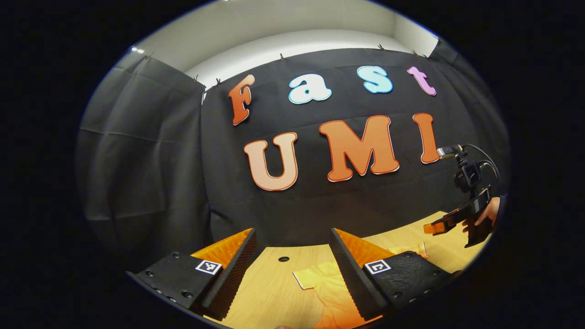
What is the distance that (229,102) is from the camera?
86.3 centimetres

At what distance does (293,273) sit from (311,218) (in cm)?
33.8

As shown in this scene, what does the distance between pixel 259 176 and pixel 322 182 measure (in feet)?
1.105

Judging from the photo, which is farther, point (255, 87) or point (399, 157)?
point (255, 87)

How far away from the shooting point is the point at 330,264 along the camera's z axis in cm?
48.8

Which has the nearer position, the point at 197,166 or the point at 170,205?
the point at 170,205

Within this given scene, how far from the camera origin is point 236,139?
82.3 cm

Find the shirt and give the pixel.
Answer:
(327, 285)

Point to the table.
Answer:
[269,293]

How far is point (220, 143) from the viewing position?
0.843m

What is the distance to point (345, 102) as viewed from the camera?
0.713 metres

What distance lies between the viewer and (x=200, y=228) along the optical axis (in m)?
0.693

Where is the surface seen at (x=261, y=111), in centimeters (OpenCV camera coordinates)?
(-18.8, -39.1, 80.7)

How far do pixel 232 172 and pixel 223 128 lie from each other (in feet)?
1.120

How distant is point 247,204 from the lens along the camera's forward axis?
0.777 m

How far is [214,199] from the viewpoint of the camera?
2.677 feet

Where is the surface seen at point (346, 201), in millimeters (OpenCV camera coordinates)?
(270, 189, 688)

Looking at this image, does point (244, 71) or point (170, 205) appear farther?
point (244, 71)

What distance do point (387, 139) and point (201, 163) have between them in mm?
1151
